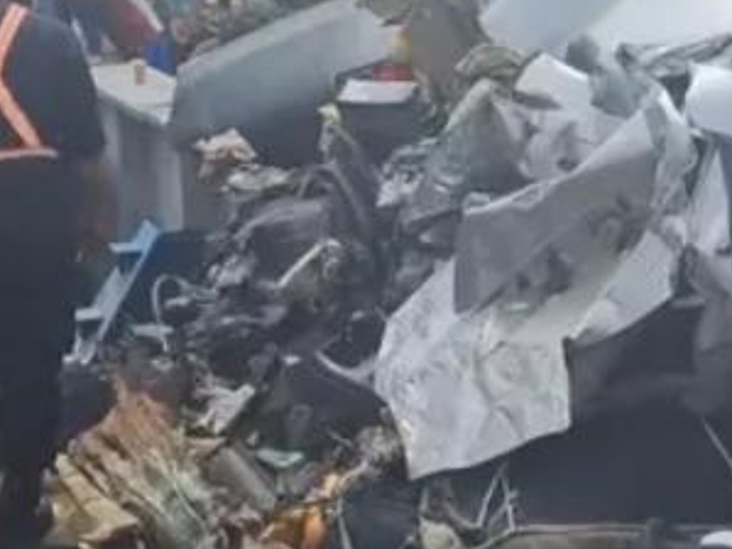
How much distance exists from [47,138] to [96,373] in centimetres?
140

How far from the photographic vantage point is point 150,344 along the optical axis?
702 cm

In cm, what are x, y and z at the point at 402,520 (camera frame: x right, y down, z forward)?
(9, 58, 455)

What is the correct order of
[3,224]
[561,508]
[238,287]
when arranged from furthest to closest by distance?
[238,287] → [3,224] → [561,508]

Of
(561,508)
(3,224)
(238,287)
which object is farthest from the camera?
(238,287)

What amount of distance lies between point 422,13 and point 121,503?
235 cm

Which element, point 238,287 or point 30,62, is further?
point 238,287

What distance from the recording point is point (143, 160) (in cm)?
944

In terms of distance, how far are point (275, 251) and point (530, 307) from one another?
6.75 ft

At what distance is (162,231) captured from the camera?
8.09m

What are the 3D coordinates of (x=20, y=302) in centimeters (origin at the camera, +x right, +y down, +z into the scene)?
(-103, 8, 576)

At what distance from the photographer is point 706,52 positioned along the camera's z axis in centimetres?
530

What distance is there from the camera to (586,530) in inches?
166

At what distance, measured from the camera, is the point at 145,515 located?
5691mm

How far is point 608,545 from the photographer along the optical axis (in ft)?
13.7

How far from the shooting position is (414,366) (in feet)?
16.3

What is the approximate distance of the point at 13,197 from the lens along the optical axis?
18.4 feet

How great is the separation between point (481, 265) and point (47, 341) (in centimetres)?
155

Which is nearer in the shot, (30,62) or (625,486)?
(625,486)

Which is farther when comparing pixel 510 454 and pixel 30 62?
pixel 30 62

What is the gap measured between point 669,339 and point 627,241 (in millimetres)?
330

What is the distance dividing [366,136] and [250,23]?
7.90ft

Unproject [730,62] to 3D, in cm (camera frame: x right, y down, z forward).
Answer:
(98, -57, 513)
